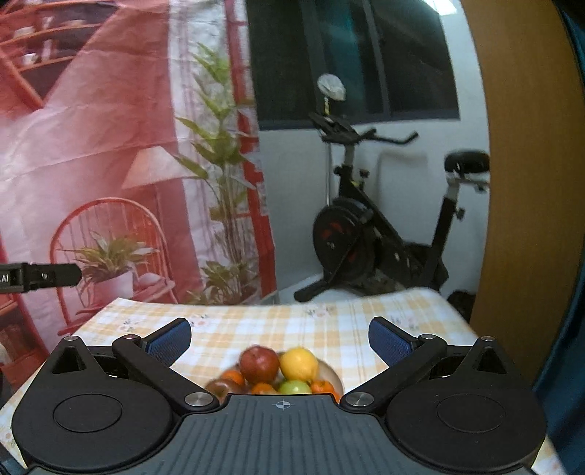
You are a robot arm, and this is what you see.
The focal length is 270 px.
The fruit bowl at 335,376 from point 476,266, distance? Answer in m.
about 1.174 m
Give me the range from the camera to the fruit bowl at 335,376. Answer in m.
about 0.363 m
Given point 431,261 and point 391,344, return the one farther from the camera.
point 431,261
